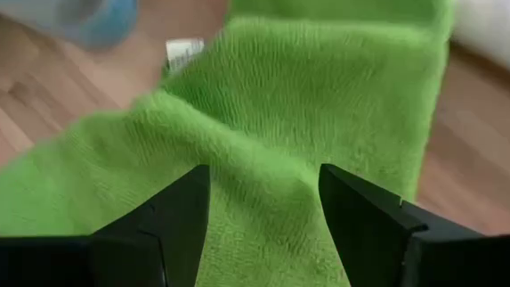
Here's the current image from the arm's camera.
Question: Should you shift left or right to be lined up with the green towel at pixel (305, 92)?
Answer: right

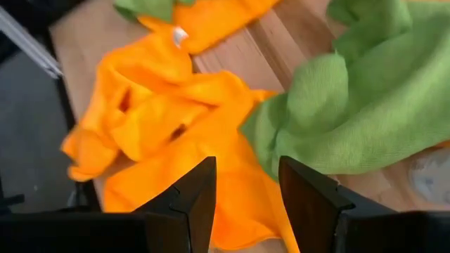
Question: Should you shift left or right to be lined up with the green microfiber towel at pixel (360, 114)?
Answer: right

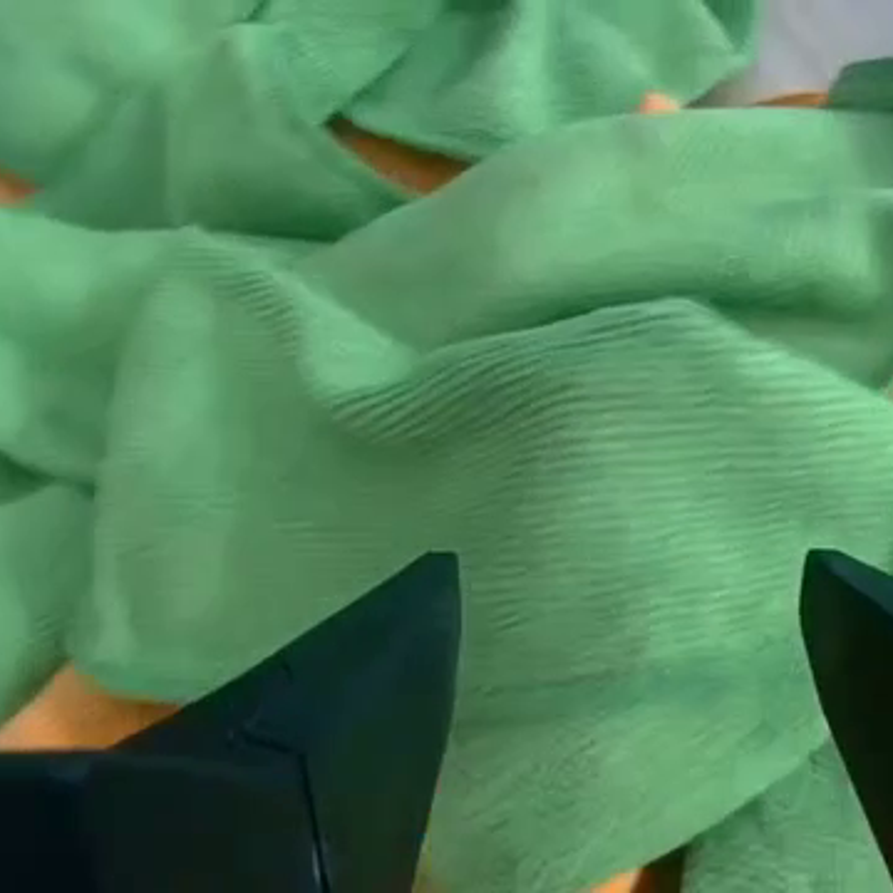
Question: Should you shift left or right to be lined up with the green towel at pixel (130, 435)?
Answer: left

